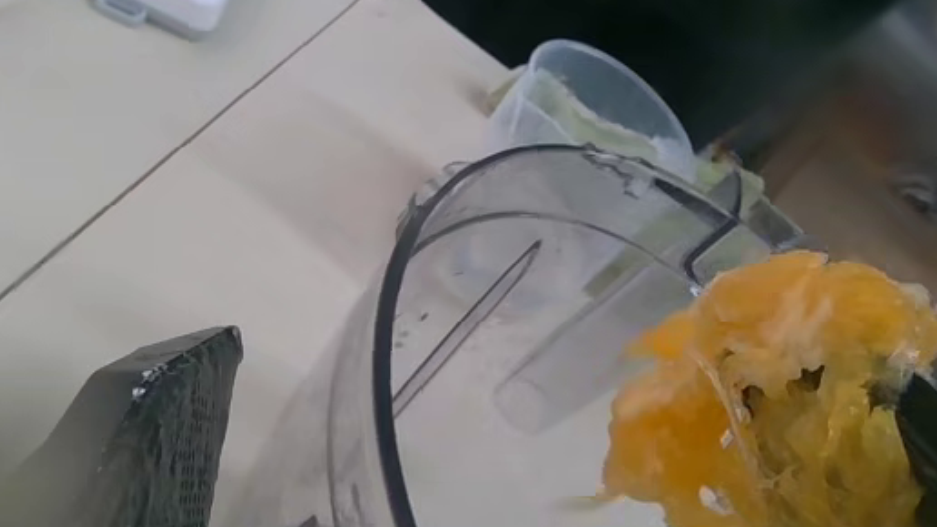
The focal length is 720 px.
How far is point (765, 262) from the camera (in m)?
0.10
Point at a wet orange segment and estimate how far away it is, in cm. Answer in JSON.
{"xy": [785, 475], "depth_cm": 8.8}
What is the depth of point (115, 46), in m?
0.34
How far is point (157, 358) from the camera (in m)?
0.08
